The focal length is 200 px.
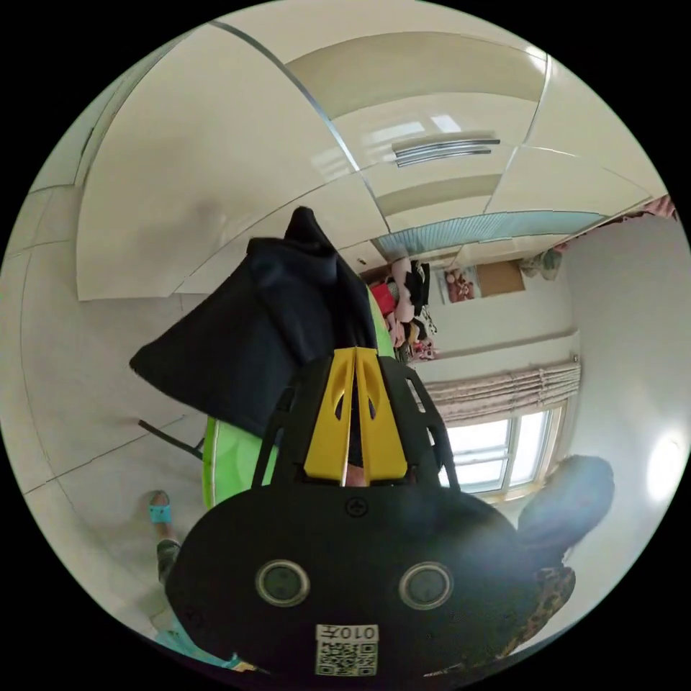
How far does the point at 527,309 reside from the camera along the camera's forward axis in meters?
1.86

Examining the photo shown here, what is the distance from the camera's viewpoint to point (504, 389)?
1.98 m

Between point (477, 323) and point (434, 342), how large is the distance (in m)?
0.59

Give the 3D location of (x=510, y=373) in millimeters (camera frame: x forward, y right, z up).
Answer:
(2009, 2010, -244)

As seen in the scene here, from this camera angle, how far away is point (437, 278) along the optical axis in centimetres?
217.7

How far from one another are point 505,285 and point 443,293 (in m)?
0.80

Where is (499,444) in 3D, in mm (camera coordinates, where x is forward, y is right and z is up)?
(2451, 2378, -1427)

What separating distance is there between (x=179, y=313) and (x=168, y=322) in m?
0.08

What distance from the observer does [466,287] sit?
2.08 m

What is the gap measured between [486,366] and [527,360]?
590 millimetres

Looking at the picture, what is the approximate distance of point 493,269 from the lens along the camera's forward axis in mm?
1874

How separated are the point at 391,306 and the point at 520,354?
1.89 metres

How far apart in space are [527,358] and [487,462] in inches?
71.27

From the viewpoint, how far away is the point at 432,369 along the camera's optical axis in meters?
2.39

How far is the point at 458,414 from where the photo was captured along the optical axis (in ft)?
7.42

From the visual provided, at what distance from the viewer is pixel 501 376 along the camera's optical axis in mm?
2034

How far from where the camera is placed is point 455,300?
217.4cm

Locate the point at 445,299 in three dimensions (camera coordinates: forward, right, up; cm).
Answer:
(221.5, 116.9, 65.0)
